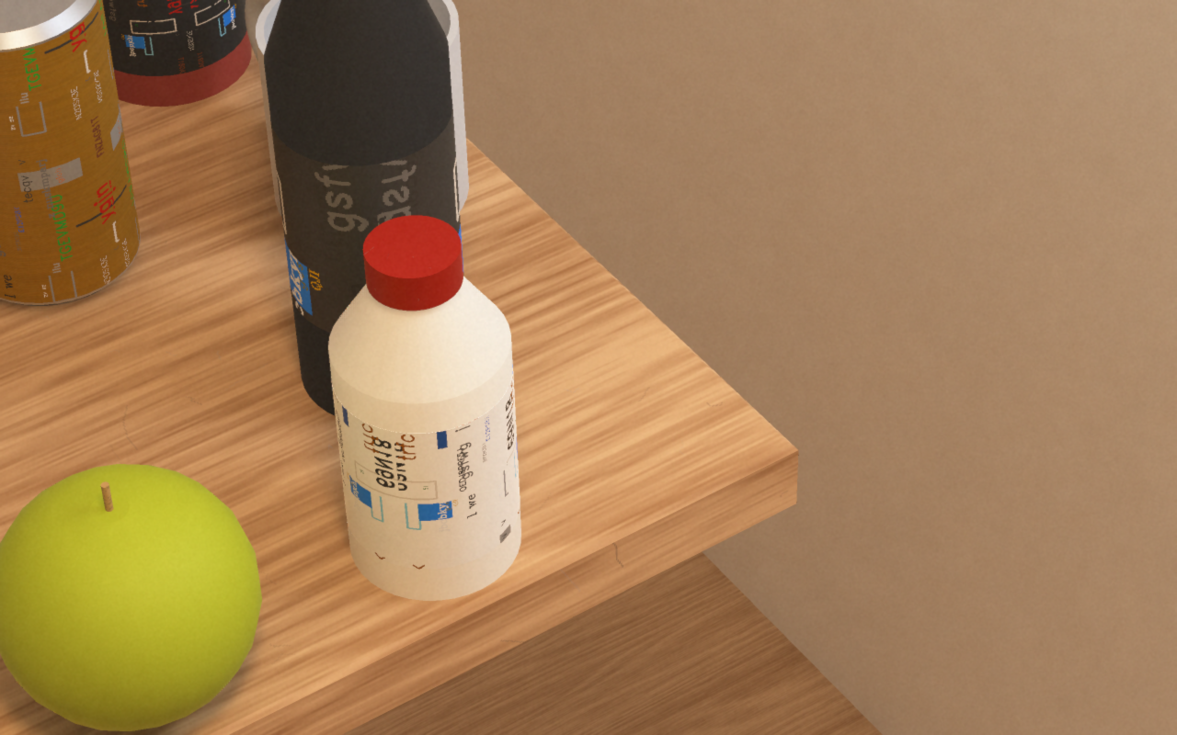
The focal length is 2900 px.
Which of the spot at column 601, row 254 and the bottle near column 426, row 418 is the camera farther from?
the spot at column 601, row 254
At what distance from the camera does the spot at column 7, row 42 appear, in metres?
0.978 meters
distance from camera to the spot at column 2, row 5, in metres?
0.991 meters
i need the depth for the spot at column 518, row 347
[metres]
1.038 meters
Tell me the distance from the viewpoint to the spot at column 497, row 196. [metres]
1.102 meters
